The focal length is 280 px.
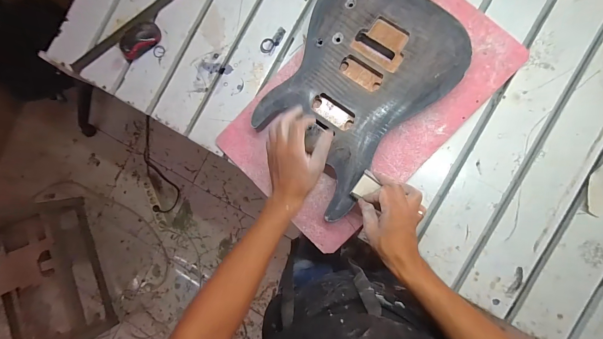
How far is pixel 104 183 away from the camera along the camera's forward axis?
149.4 cm

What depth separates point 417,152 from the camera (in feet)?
1.75

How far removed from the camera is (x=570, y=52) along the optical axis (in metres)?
0.51

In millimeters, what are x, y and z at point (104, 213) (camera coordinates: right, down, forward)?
(-1062, 235, 1494)

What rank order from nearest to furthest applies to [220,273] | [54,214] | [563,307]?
[220,273], [563,307], [54,214]

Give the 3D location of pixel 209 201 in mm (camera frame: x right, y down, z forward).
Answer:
(-474, 165, 1429)

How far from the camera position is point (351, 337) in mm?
360

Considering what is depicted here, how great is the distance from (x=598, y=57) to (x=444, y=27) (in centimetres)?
28.8

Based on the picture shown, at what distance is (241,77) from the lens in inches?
23.40

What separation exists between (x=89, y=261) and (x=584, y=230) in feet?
6.37

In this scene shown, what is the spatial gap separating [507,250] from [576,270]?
0.374ft

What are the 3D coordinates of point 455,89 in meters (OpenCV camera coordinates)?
(0.292, -0.151, 0.525)

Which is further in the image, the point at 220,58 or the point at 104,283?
the point at 104,283

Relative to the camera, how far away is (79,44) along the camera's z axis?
636mm

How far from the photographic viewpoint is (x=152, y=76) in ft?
2.05

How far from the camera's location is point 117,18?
0.63m

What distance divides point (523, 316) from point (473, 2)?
0.60 metres

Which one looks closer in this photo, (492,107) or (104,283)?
(492,107)

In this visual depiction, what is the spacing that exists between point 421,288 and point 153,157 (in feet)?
4.81

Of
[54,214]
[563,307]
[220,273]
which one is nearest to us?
[220,273]

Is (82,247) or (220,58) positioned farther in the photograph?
(82,247)

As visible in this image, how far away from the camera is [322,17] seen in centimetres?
52.6

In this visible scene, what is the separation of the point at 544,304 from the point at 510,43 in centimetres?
48.1
